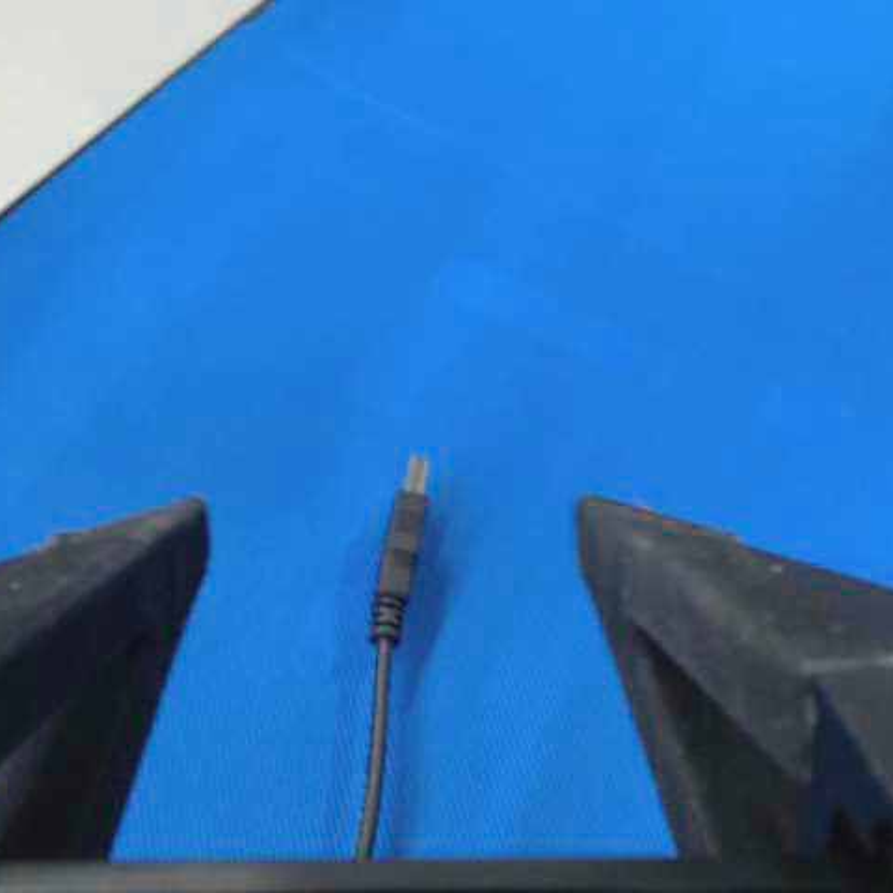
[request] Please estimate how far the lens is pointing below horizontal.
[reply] 49°.
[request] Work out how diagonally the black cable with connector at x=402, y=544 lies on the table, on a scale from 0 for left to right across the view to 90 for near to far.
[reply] 84°.
